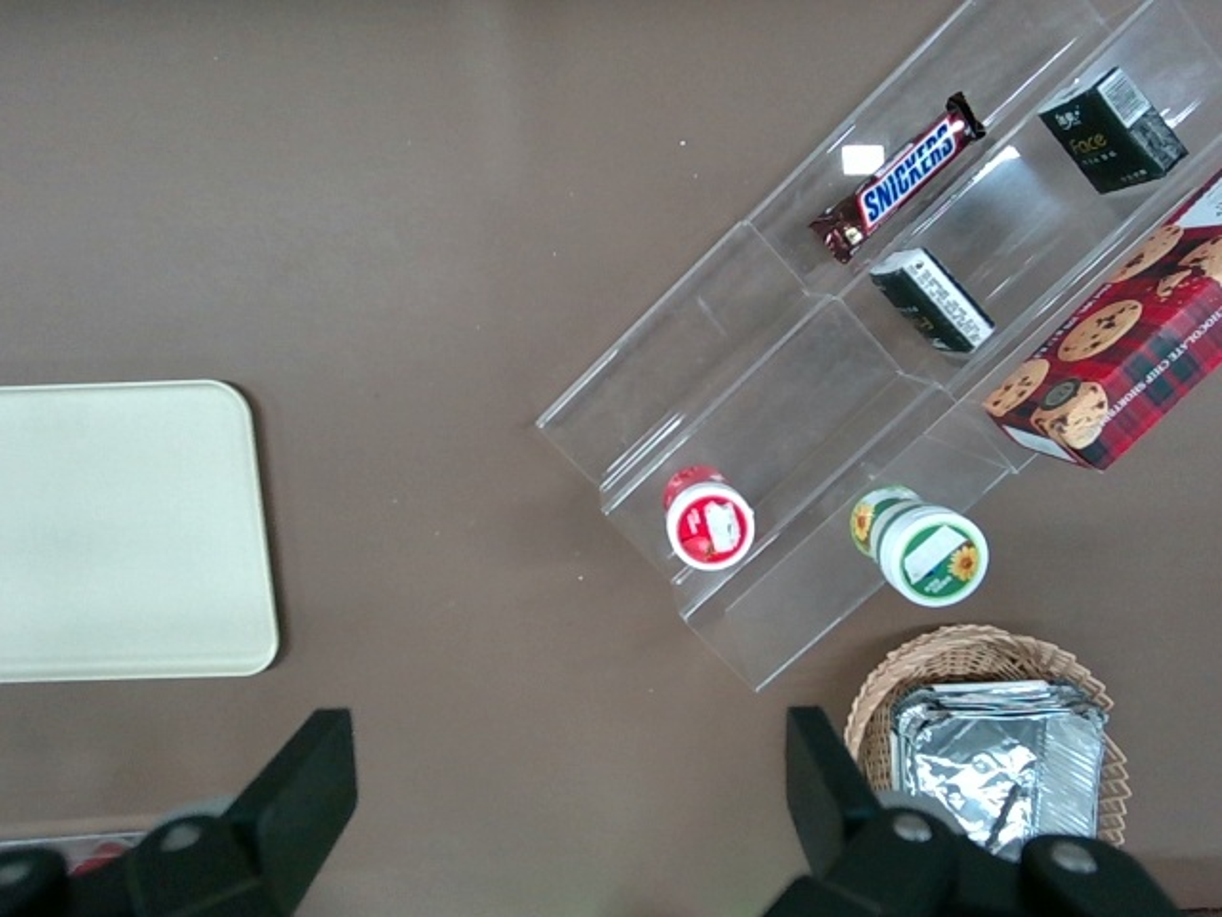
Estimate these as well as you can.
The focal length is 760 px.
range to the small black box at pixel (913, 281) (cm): 46
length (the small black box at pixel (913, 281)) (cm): 8
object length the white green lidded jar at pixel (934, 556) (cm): 8
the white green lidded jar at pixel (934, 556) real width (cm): 5
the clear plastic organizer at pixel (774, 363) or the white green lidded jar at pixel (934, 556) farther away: clear plastic organizer
